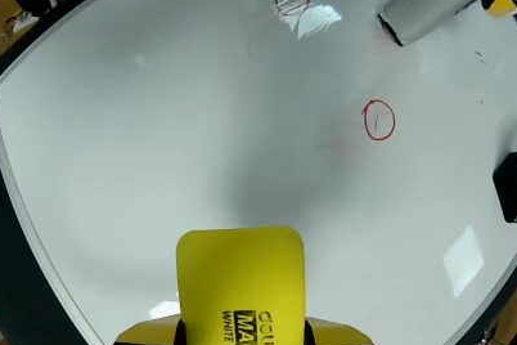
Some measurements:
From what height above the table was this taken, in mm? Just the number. 218
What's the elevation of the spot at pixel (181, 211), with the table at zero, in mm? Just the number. 0
